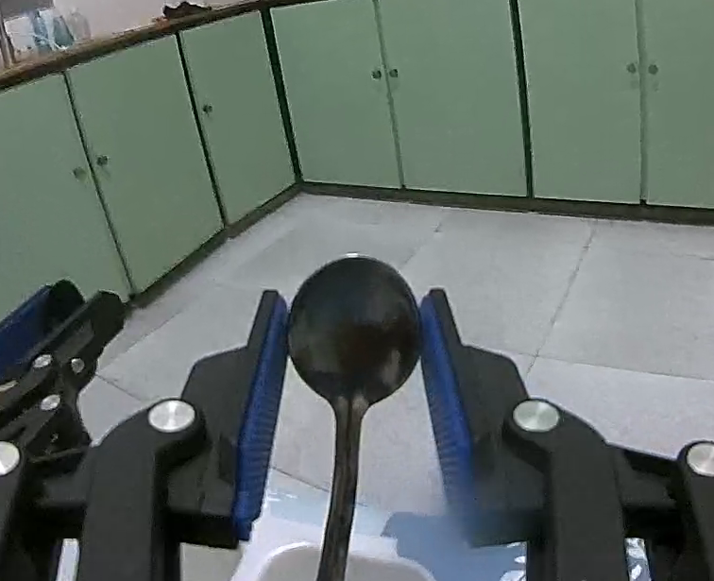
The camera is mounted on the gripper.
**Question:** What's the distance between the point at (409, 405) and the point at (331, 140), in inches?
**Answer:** 48.2in

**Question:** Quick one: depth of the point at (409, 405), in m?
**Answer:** 1.184m

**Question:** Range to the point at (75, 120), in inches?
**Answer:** 54.6in

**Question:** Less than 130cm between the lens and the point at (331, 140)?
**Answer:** no

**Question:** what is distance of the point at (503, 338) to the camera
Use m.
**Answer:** 1.318m

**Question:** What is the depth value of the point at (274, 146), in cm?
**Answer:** 212.5cm

